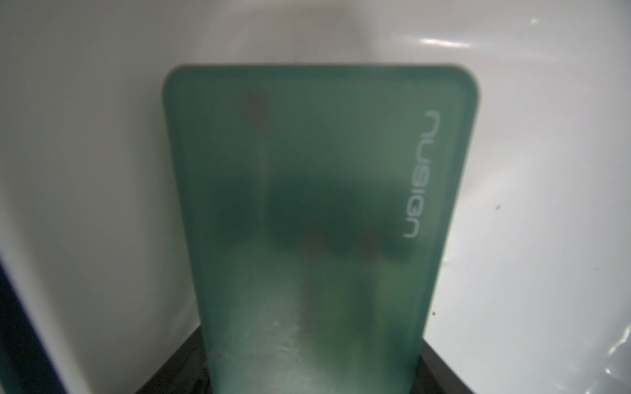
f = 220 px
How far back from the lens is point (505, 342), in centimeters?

11.5 centimeters

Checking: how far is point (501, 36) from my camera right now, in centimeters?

7.1 centimeters

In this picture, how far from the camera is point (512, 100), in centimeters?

7.9 centimeters

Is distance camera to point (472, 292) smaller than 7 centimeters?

No

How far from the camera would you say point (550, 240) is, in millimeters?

94 millimeters

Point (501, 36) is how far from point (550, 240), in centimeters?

8.1 centimeters

